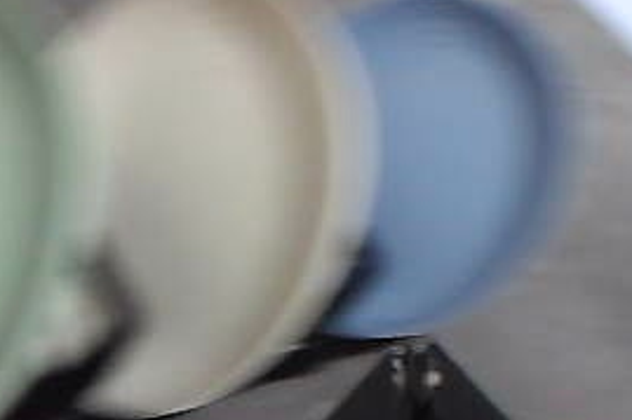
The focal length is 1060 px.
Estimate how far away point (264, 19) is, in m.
0.486
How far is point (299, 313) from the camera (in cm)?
44.9
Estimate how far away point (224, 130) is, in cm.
50.6
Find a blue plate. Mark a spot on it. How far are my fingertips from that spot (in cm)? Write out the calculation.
Where the fingertips would meet: at (414, 380), depth ≈ 13.3 cm
Blue plate: at (473, 106), depth ≈ 61.8 cm
Ahead = object depth - fingertip depth = 61.8 - 13.3 = 48.5 cm
Right of the fingertips ≈ 3.4 cm
Down from the fingertips ≈ -6.1 cm
Straight-line distance = √(ahead² + right² + down²) = √(48.5² + 3.4² + (-6.1)²) = 49.0 cm
